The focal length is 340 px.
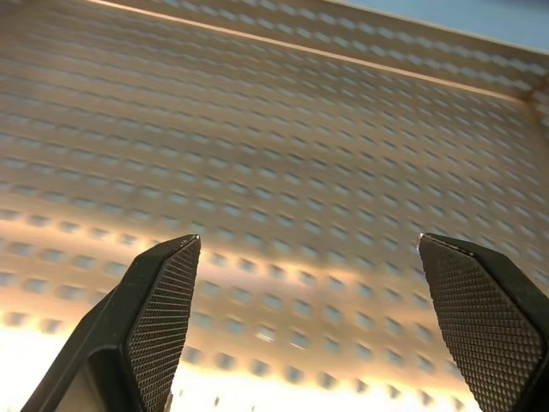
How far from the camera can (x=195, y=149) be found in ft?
0.858

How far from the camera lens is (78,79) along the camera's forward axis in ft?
0.925

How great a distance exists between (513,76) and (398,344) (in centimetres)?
32.4

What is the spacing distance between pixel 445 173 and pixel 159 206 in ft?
0.782

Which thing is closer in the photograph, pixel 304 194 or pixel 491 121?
pixel 304 194

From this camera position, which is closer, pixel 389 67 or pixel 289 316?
pixel 289 316

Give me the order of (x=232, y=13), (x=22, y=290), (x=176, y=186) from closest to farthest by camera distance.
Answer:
1. (x=22, y=290)
2. (x=176, y=186)
3. (x=232, y=13)

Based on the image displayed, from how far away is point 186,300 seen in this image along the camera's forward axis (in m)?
0.092

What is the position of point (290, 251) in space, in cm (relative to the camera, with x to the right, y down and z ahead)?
(1.5, 3.0, 22.9)

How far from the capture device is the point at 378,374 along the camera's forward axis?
0.196 metres

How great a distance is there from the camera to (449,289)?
86 millimetres

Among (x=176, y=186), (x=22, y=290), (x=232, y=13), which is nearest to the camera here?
(x=22, y=290)

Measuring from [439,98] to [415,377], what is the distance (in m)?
0.274

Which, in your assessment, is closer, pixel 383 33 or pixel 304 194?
pixel 304 194

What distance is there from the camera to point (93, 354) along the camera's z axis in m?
0.055

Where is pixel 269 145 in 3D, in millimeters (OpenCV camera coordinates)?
(1, -50, 275)

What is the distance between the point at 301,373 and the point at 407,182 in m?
0.175

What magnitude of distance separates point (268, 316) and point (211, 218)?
76 mm

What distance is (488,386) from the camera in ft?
0.230

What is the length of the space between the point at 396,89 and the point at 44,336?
0.353m

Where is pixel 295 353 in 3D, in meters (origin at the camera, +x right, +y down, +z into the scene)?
(0.016, 0.085, 0.196)

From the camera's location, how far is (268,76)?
0.320m

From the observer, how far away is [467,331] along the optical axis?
76 mm
